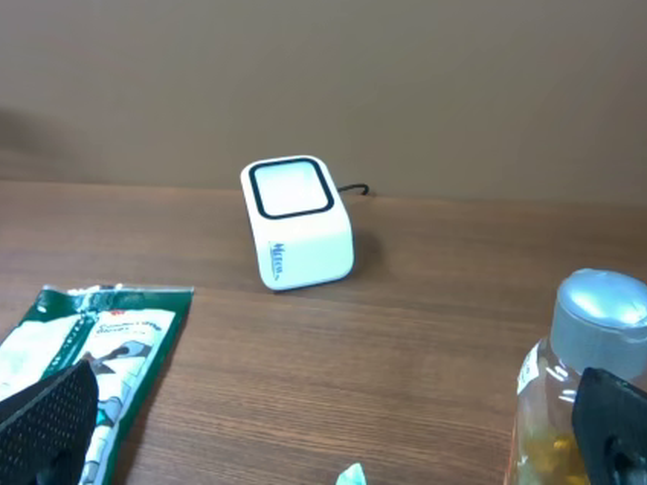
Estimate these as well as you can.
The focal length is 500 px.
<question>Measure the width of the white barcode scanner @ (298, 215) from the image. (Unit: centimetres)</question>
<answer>8.5 centimetres</answer>
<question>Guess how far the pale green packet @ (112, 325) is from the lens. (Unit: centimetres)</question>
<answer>38.9 centimetres</answer>
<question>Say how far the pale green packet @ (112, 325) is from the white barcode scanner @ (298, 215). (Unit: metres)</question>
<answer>0.177 metres</answer>
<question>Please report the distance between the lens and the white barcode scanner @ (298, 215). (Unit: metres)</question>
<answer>0.448 metres</answer>
